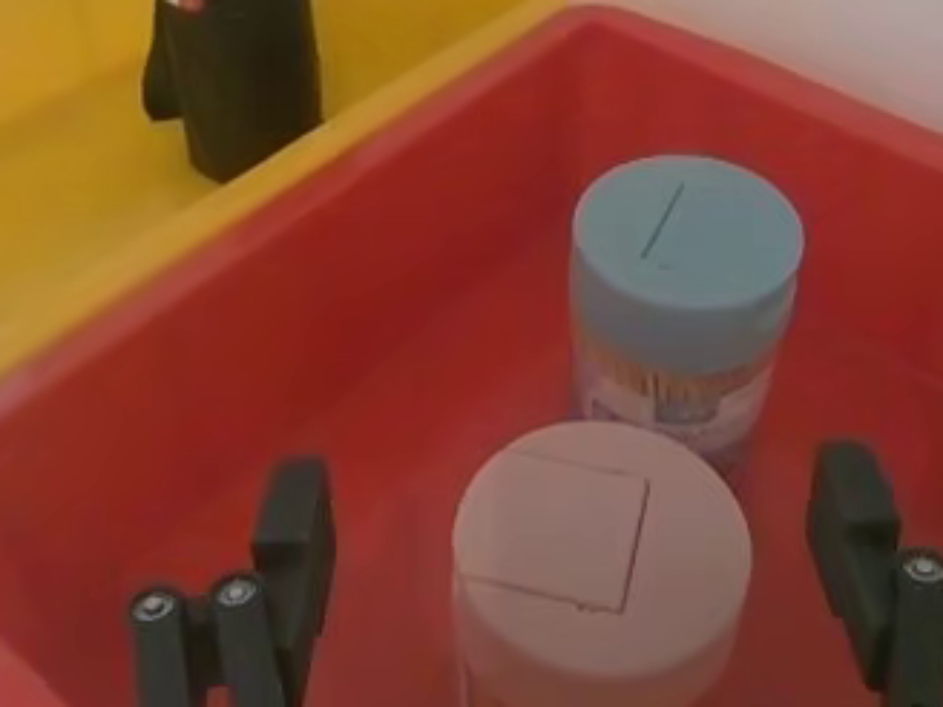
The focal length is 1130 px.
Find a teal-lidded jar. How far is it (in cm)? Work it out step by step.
Position in the image: (688, 242)
Edges: (573, 268), (782, 333)
Span in pixels = sqrt((782 - 573)^2 + (333 - 268)^2) = 219 px
Real span: about 4.5 cm
Depth = focal length * real span / span in pixels = 1130 * 4.5 / 219 = 23.2 cm
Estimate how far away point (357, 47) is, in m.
0.39
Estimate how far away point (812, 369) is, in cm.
31.2
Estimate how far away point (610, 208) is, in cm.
24.2
